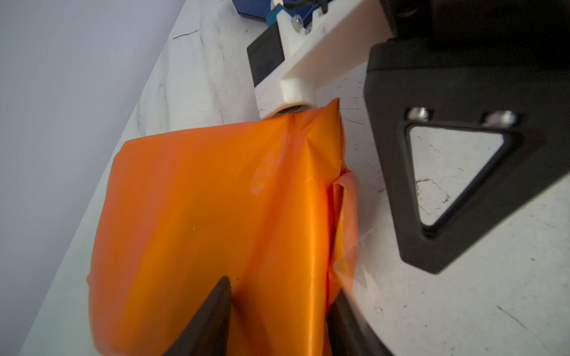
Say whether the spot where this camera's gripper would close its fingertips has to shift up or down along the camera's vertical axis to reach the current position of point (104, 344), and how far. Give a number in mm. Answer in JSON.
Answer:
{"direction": "down", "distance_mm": 36}

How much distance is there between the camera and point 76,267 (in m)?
0.268

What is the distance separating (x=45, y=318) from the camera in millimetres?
256

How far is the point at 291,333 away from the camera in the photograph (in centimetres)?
6.6

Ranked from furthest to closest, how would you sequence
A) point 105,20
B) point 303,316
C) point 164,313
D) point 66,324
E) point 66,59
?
point 105,20
point 66,59
point 66,324
point 164,313
point 303,316

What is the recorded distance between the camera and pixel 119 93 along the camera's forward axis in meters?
0.360

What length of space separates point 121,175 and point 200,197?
96mm

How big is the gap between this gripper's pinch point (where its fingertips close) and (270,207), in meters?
0.037

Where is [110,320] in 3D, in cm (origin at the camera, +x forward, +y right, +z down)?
(11.3, -9.6, 7.7)

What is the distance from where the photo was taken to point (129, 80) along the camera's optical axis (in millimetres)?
375

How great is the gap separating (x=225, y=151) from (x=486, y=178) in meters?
0.120

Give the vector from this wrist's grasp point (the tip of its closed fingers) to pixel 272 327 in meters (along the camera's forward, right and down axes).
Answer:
(-0.023, -0.003, 0.001)

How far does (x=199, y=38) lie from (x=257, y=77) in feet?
1.121

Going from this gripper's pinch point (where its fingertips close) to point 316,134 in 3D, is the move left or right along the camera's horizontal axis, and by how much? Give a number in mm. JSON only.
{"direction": "right", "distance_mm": 18}

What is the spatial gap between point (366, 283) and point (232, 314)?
3.92 inches

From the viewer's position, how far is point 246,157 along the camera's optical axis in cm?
11.9

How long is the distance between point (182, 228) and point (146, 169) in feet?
0.218

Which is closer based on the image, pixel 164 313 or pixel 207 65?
pixel 164 313

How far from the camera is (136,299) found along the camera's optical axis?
0.352 feet

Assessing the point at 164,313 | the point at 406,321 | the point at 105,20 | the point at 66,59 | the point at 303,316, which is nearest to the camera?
the point at 303,316

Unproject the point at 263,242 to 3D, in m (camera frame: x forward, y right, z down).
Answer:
(0.090, -0.007, 0.028)

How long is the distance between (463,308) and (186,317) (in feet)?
0.514

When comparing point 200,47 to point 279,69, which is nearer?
point 279,69

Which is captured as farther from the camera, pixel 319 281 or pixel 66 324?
pixel 66 324

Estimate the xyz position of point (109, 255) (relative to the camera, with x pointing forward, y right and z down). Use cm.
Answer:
(13.7, -11.7, 5.1)

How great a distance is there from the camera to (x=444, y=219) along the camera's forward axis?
0.255ft

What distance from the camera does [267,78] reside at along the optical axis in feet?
0.375
